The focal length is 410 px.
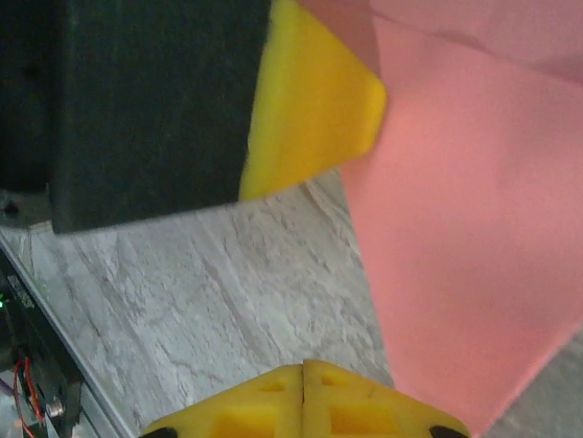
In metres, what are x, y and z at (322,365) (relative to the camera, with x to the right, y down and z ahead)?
(0.007, 0.031, 0.087)

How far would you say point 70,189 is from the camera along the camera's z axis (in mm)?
68

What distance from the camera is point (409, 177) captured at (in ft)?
0.310

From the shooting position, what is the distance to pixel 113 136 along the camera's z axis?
0.066 meters

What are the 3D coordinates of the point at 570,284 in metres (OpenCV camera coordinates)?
(0.053, 0.013, 0.076)

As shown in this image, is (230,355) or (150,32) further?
(230,355)

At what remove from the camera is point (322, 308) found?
119mm

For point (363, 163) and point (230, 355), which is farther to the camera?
point (230, 355)

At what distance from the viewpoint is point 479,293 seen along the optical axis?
0.087 metres

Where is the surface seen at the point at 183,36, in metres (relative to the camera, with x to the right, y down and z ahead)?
(-0.016, -0.028, 0.063)

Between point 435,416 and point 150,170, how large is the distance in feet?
0.204

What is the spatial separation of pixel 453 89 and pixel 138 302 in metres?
0.171

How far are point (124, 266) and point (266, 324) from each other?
9.9 cm

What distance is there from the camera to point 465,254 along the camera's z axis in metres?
0.088

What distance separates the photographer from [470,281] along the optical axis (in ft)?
0.290

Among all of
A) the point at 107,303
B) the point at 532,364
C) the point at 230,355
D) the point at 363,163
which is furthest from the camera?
the point at 107,303

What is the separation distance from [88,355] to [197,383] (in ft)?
0.410

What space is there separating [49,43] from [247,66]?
0.105ft

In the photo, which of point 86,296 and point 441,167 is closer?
point 441,167

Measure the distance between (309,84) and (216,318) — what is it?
0.356 ft

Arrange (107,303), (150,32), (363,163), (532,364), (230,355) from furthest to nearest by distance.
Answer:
(107,303), (230,355), (363,163), (532,364), (150,32)

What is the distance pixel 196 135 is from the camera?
0.226ft

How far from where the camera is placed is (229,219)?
141 mm
